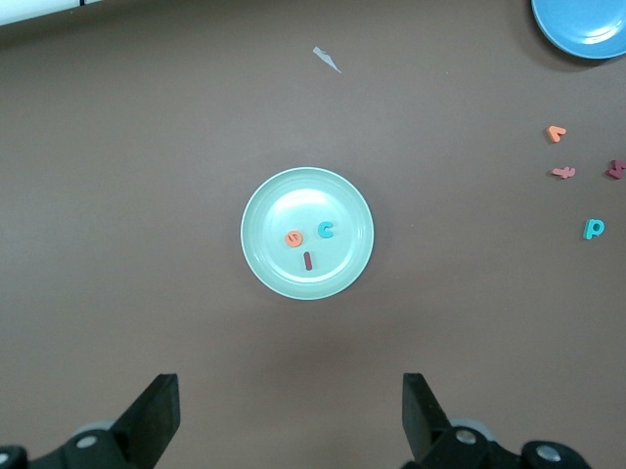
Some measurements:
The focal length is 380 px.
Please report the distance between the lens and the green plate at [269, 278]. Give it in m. 0.573 metres
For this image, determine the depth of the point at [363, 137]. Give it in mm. 575 millimetres
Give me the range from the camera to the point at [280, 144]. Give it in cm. 57.8 centimetres
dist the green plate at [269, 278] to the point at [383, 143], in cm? 26.9 centimetres
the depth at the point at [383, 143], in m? 0.575 metres
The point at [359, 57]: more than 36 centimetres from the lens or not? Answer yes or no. Yes
